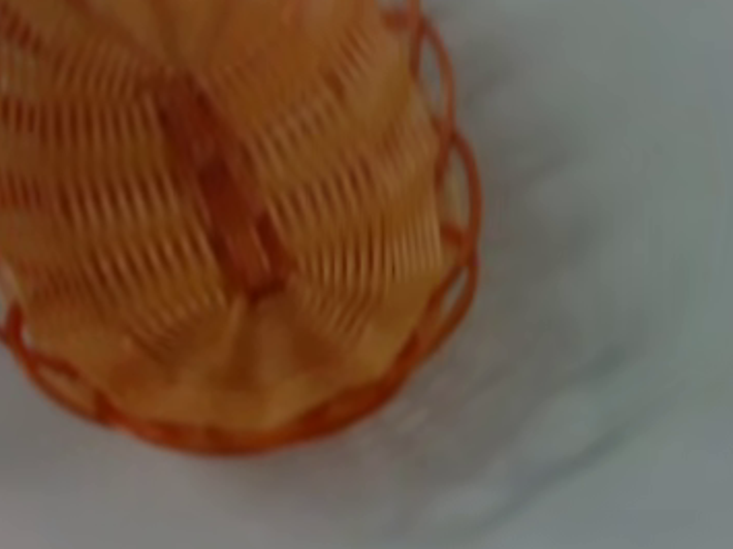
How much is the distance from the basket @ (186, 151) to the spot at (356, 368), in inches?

3.4 inches

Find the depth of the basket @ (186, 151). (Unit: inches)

13.1 inches

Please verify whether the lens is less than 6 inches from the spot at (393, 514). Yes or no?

no

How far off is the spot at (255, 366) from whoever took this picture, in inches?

11.7 inches

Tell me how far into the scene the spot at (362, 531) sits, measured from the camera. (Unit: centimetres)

28.7 centimetres

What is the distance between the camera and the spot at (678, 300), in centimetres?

30.6 centimetres

